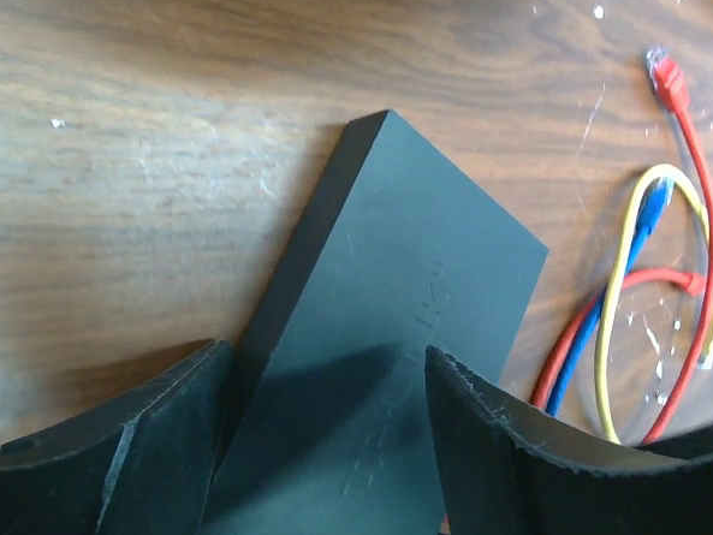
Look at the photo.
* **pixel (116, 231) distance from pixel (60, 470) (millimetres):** 87
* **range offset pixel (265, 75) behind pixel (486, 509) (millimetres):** 69
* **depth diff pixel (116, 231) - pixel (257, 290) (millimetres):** -25
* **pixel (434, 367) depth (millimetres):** 131
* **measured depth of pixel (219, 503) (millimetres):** 130
